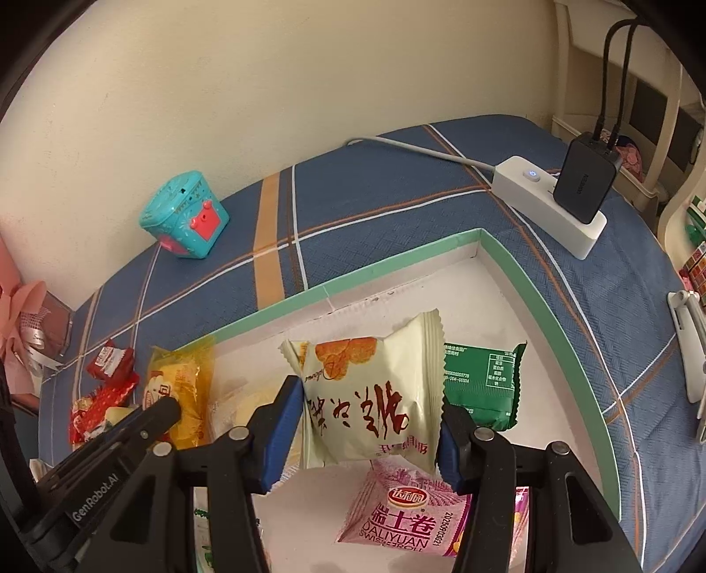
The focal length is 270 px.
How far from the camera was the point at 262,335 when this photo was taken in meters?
0.20

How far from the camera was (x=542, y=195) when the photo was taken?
179mm

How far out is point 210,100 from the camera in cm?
21.8

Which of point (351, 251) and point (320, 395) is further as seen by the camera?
point (351, 251)

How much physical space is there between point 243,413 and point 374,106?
0.37 metres

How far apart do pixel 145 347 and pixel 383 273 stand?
0.905 ft

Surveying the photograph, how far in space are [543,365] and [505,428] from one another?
5.7 cm

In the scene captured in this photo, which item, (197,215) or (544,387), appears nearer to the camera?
(544,387)

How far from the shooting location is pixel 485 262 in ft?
0.61

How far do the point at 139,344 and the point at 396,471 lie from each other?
1.016 ft

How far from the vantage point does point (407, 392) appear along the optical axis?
89 mm

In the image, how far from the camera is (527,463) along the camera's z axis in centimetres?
6.2

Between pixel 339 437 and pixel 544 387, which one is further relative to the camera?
pixel 544 387

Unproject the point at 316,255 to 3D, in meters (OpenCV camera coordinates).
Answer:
(-0.035, -0.047, 0.229)

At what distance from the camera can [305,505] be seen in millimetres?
141

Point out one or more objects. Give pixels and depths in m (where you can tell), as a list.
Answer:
- pink Swiss roll packet [406,515]: 0.098 m
- tray [397,269]: 0.187 m
- black charger [582,176]
- white power strip [551,207]: 0.174 m
- green packet [481,383]: 0.130 m

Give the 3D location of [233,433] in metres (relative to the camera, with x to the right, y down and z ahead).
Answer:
(-0.039, 0.039, 0.073)

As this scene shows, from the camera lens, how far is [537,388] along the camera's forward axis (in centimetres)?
14.2
